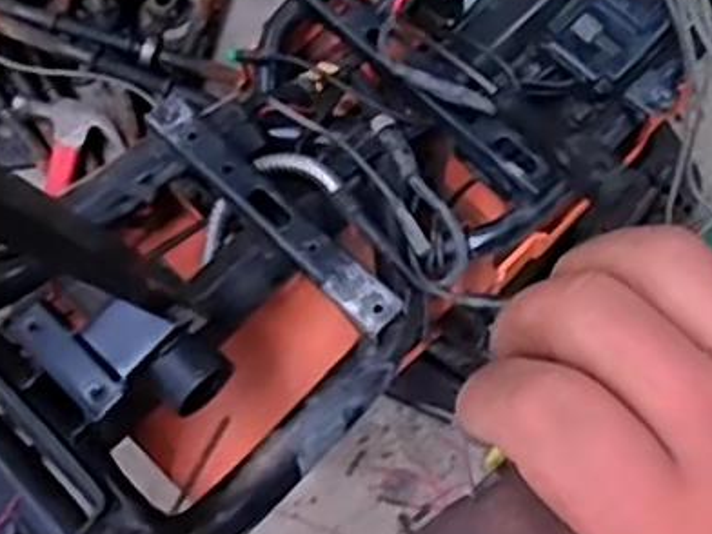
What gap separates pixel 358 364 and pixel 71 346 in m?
0.154

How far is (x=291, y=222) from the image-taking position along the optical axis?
0.581 m

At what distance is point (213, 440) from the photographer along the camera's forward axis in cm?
64.4

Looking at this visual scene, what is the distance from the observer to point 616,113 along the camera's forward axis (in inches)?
23.88

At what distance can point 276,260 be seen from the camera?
60.4 centimetres

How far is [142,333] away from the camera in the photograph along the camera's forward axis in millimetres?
554

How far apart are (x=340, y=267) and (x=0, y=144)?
51.7 cm

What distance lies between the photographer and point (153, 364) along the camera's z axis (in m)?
0.555

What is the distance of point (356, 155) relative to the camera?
2.012 feet

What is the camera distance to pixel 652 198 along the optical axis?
69.5cm

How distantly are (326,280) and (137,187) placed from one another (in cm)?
13.8

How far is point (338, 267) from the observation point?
572mm

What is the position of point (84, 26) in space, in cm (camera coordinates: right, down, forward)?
(-24.0, -21.5, 93.5)

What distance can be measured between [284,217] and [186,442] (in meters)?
0.160

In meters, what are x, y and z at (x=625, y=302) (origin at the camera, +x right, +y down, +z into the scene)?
(0.059, 0.008, 0.219)

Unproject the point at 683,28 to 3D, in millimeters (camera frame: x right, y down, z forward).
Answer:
(202, -147, 610)

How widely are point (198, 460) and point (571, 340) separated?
455 mm
